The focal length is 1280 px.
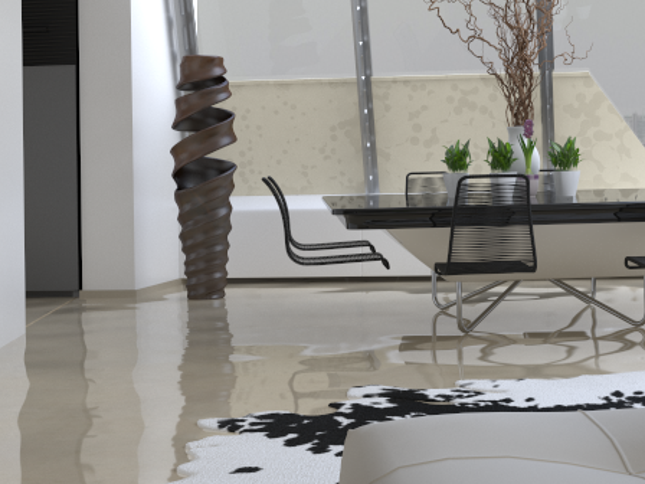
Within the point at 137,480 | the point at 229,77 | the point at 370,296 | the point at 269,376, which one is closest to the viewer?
the point at 137,480

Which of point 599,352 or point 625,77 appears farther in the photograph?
point 625,77

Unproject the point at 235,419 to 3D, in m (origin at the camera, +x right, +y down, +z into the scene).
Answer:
(-0.32, 0.67, 5.00)

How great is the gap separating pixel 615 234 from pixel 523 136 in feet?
4.36

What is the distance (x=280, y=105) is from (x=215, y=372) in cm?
511

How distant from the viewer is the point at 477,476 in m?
1.96

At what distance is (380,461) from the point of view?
218 centimetres

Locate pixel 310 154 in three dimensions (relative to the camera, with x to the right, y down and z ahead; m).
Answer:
(-0.10, -0.76, 11.15)

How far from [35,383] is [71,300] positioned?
402 centimetres

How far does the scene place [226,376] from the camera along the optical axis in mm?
6109

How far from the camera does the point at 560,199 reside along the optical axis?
694 cm

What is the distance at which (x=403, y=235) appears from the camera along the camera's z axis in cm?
665

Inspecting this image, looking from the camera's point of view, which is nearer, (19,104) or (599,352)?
(599,352)

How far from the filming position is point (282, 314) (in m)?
8.58

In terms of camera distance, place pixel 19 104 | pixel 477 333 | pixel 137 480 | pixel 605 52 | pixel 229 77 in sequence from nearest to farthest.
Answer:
1. pixel 137 480
2. pixel 477 333
3. pixel 19 104
4. pixel 605 52
5. pixel 229 77

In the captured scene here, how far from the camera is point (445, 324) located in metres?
7.74

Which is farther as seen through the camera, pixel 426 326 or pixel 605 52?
pixel 605 52

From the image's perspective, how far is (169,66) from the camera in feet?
35.5

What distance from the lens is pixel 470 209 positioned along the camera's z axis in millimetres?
6276

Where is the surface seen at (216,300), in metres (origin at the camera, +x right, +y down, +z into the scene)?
(-0.77, 0.42, 9.67)

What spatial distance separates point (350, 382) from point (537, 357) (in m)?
1.06

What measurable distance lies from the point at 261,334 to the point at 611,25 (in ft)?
14.7

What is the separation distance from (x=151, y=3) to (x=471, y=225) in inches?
207
